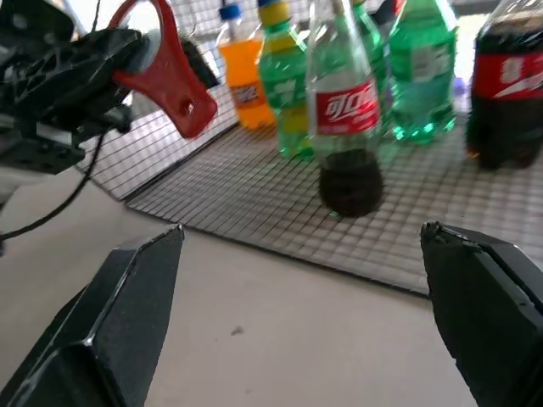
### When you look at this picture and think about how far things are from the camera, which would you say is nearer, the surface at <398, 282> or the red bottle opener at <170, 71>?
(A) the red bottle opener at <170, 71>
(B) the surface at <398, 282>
A

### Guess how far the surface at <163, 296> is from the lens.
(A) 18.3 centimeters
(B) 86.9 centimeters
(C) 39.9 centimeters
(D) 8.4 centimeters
D

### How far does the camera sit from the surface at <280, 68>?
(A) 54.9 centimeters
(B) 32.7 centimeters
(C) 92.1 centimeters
B

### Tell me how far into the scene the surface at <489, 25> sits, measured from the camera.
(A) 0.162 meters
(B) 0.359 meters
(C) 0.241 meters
C

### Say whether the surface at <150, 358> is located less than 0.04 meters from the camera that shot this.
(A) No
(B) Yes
A

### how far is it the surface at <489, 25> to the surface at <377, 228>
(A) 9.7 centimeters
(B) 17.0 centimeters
B

